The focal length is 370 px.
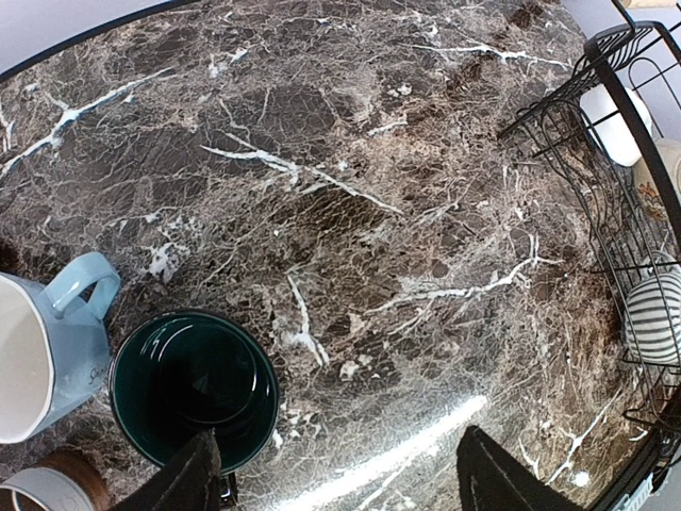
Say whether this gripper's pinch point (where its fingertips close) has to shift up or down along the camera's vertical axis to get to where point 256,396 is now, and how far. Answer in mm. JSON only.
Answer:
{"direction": "down", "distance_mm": 40}

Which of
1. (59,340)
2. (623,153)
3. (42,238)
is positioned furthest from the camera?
(623,153)

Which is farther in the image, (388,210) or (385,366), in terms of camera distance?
(388,210)

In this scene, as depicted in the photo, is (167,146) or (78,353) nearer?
(78,353)

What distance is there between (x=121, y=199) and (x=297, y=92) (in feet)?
0.558

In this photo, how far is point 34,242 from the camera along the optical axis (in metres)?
0.223

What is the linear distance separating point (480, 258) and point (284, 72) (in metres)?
0.239

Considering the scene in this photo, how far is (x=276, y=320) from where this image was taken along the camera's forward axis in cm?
25.9

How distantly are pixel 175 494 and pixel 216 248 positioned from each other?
0.209m

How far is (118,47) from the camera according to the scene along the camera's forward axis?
0.857 feet

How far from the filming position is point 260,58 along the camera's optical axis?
290 millimetres

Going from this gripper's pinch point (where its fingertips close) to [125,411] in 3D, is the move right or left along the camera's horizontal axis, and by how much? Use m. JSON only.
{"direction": "left", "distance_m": 0.109}

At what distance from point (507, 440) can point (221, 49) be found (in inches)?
17.54

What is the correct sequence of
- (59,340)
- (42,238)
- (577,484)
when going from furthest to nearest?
(577,484)
(42,238)
(59,340)

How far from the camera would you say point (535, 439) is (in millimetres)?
294

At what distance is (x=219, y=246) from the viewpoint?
0.258 meters

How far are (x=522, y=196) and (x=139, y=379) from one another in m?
0.365

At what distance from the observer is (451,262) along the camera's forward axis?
0.300 meters

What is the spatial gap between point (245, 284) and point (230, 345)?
4.5 cm

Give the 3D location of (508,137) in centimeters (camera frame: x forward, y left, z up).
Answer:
(34.2, -18.6, 12.6)

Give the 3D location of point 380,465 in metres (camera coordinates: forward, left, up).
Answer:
(0.258, -0.039, -0.167)

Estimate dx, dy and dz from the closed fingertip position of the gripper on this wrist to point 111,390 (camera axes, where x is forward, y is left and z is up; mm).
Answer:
(58, 112, -12)

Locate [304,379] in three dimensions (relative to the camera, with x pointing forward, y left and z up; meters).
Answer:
(0.257, 0.020, -0.090)

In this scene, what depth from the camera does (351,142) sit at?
29.6 centimetres

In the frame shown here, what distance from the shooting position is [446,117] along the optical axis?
325 mm

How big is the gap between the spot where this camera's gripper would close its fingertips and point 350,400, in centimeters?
17.8

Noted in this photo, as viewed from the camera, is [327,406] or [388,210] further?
[388,210]
